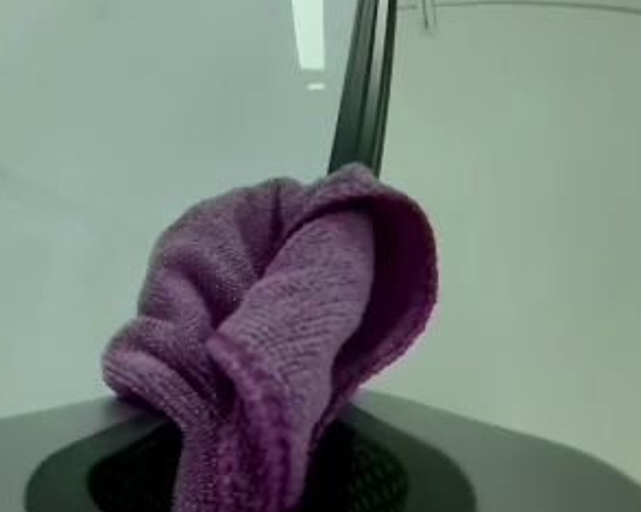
Prompt: Quick one: depth of the spot at pixel x=35, y=173?
Response: around 180 mm

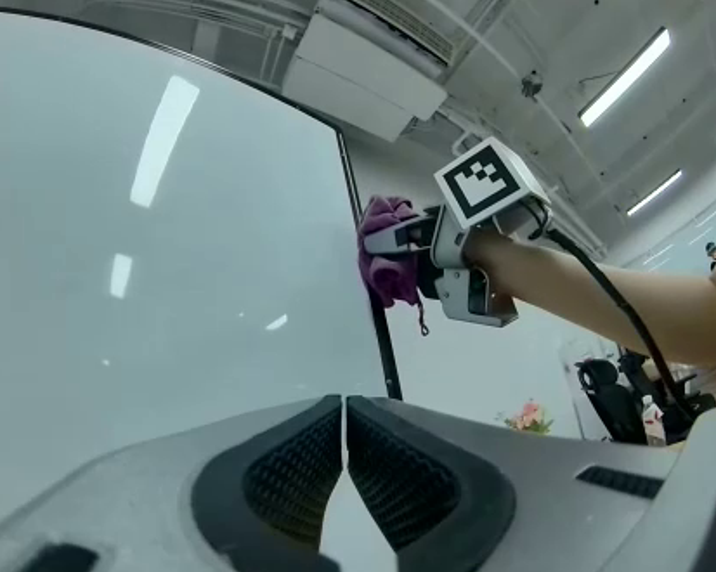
Prompt: Quick one: depth of the spot at pixel x=186, y=111?
Response: around 253 mm

